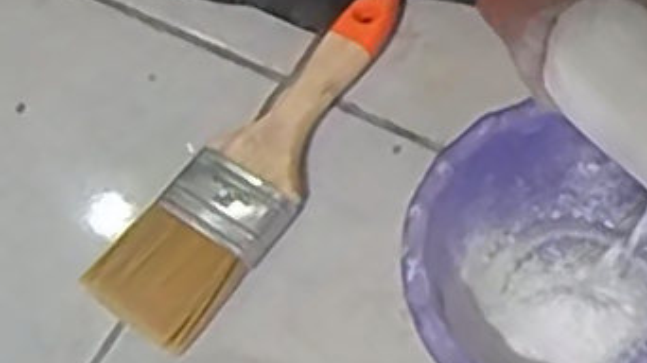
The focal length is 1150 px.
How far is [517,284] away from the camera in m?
0.453

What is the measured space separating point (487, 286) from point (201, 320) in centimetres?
11.3

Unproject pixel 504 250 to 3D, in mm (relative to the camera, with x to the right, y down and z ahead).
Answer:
(72, 28, 459)

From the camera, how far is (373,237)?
0.466 metres

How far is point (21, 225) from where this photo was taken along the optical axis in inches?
19.05

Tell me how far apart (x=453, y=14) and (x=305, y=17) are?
0.066 metres

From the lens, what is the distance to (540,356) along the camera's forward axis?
433 mm

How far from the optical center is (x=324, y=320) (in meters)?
0.449

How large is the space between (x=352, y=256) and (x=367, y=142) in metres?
0.058

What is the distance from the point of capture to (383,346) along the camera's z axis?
0.446 m

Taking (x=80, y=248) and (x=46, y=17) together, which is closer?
(x=80, y=248)

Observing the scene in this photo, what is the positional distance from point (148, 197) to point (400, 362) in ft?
0.424

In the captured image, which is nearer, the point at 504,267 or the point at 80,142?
the point at 504,267

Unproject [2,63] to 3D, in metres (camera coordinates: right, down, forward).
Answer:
(-0.148, -0.054, 0.528)

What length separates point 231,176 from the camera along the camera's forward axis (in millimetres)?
472

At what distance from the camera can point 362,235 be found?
1.533 feet

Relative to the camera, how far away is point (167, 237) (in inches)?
18.14

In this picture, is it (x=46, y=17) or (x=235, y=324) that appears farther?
(x=46, y=17)

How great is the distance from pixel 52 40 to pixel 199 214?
5.02 inches

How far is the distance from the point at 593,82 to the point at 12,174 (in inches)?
10.31

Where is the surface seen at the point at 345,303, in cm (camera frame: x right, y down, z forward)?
(0.9, 4.8, 45.2)
